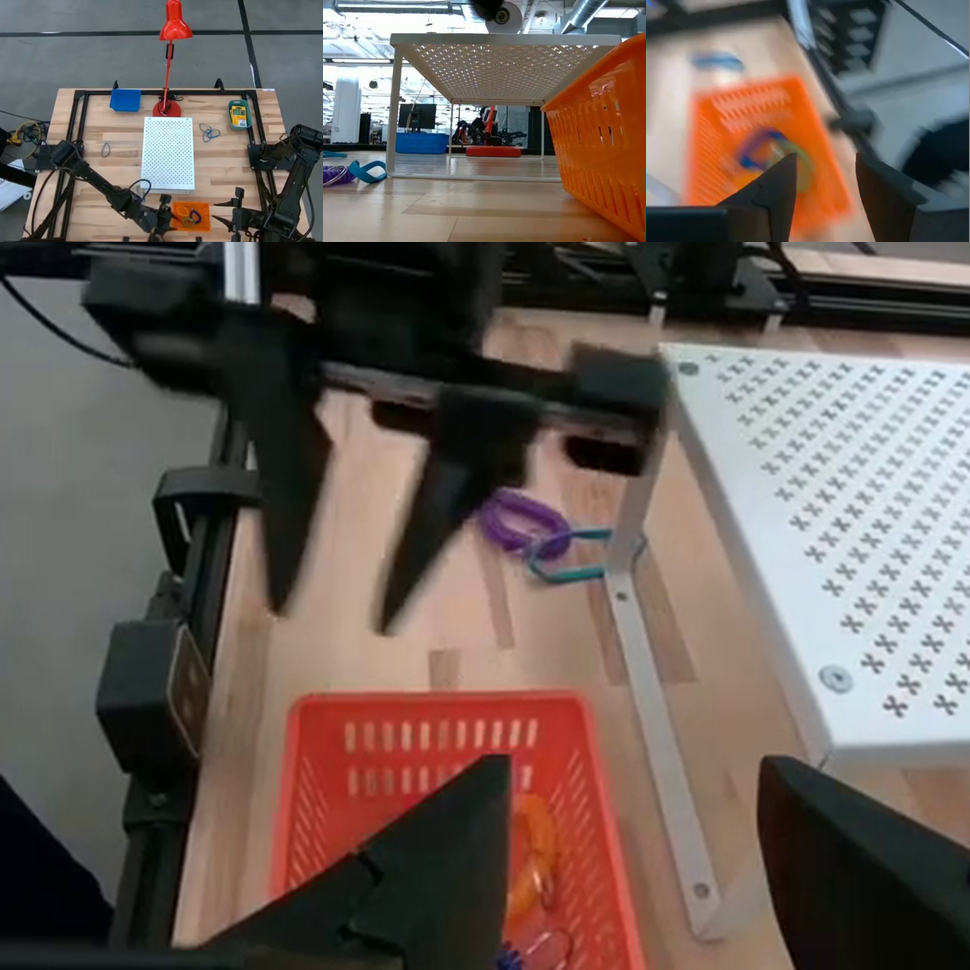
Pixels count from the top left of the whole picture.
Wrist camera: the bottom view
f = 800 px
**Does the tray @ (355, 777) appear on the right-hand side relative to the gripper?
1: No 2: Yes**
1

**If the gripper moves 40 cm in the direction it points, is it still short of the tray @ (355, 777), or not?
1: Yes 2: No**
2

